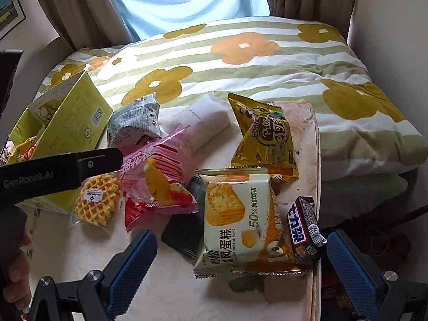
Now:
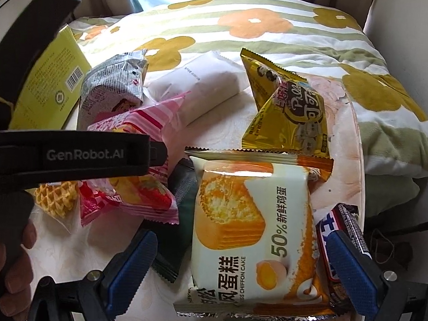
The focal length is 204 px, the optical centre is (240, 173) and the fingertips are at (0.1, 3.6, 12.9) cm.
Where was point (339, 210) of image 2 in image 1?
[299, 200]
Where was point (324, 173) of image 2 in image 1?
[286, 177]
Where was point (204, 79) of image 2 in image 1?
[204, 118]
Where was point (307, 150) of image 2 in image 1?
[278, 163]
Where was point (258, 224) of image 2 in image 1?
[241, 209]
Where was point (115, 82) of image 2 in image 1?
[139, 124]
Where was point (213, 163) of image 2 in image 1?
[213, 177]
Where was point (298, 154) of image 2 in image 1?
[269, 166]
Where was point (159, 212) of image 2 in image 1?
[185, 206]
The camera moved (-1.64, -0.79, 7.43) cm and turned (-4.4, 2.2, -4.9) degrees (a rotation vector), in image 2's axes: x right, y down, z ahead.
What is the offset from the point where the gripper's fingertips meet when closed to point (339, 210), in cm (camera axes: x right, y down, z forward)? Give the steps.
Same point in image 1: (299, 200)
Lens distortion: too large to triangulate
Depth ~ 11.8 cm
Right of the camera ~ 6.3 cm
Down from the camera ~ 2.3 cm
From the fingertips = (right, down, depth) - fingertips = (6.3, 2.3, 11.8) - (0.1, 3.6, 12.9) = (6.2, -1.3, -1.1) cm
Between the fingers? no
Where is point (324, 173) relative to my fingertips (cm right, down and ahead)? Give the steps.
Same point in image 1: (286, 177)
Lens distortion: small
Corrected for the turn = (286, 177) rotated by (4.4, -2.2, 4.9) degrees = (278, 165)
Parallax in x = 278 - 324 = -46 px
Pixels from centre = 278 - 240 = 38 px
Depth = (focal length * move right - pixels from centre * move ahead) / parallax = (204 * (-1.64) - 38 * 7.43) / (-46) = (-334.56 - 282.34) / (-46) = -616.9 / (-46) = 13.4 cm
Right of the camera ~ 5.9 cm
Down from the camera ~ 0.0 cm
From the fingertips = (right, down, depth) - fingertips = (5.9, 0.0, 13.4) - (0.1, 3.6, 12.9) = (5.8, -3.6, 0.5) cm
Between the fingers? no
